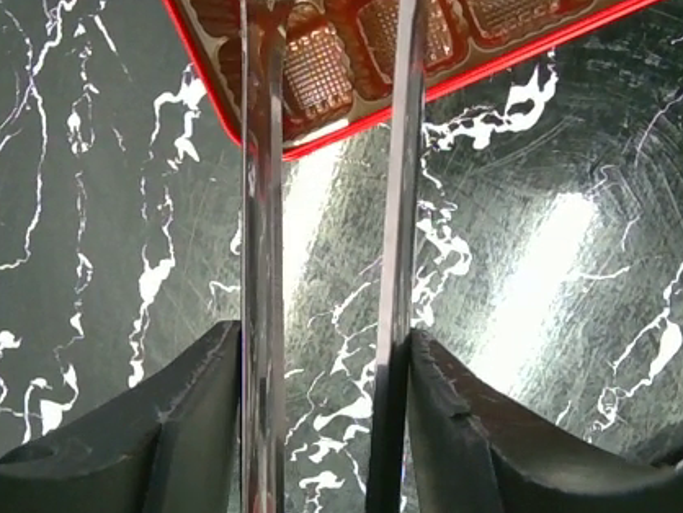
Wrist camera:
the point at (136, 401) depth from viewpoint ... 3.7 in.
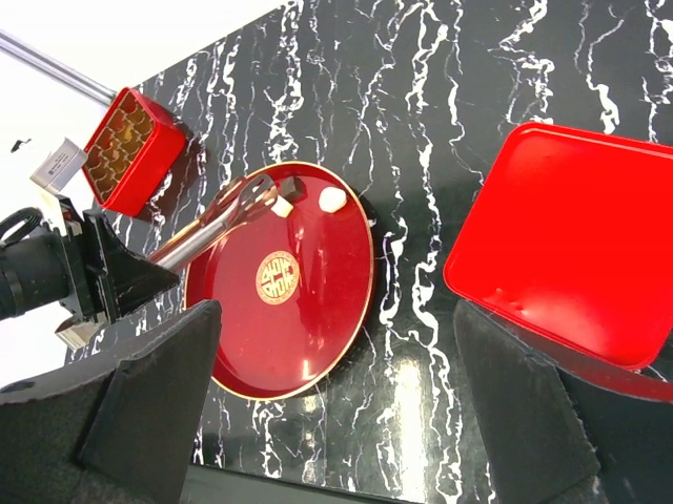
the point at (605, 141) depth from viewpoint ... 14.6 in.
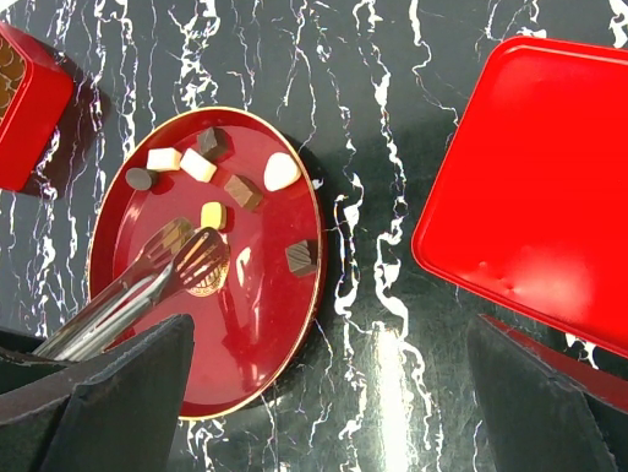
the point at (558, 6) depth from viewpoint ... 13.9 in.
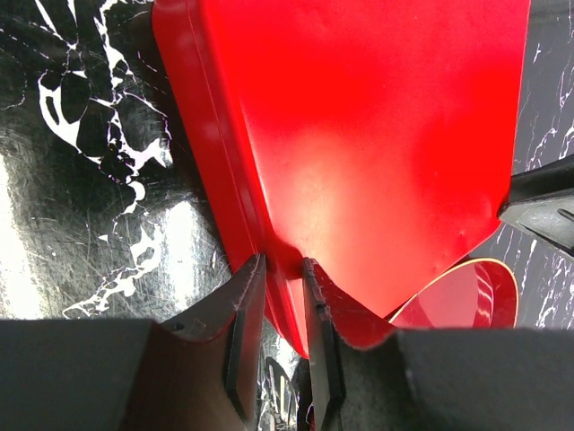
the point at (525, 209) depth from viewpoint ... 9.1 in.
